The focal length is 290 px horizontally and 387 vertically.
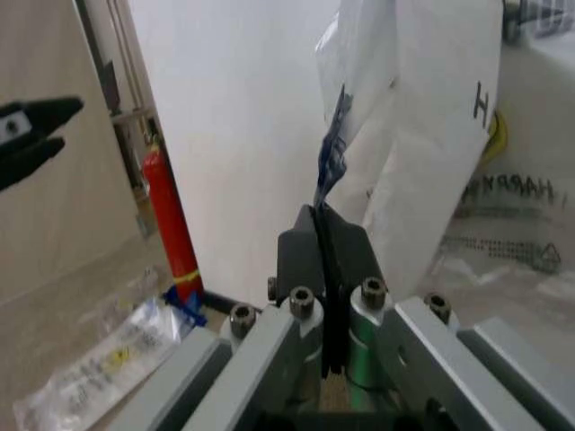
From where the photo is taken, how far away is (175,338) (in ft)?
2.890

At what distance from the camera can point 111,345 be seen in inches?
37.56

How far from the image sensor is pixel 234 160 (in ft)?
2.332

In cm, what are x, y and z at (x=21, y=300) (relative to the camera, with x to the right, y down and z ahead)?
(-141.0, 33.7, 155.7)

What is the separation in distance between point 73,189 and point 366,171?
1.934m

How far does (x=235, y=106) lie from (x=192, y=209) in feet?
1.132

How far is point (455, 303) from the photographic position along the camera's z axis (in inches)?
15.87

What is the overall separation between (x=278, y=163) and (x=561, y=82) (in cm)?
44.3

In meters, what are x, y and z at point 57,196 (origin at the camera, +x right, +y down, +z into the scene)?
(-1.334, -0.091, 1.713)

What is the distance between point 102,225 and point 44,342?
866 millimetres

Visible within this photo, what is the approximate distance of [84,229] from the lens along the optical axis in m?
1.802

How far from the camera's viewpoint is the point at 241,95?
639 millimetres

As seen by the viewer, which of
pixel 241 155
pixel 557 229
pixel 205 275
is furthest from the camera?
pixel 205 275

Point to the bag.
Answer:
[422,136]

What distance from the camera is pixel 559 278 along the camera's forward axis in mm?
329

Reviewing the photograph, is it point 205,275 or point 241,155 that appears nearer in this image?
point 241,155

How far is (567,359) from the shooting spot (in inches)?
15.12

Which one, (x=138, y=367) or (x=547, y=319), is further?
(x=138, y=367)
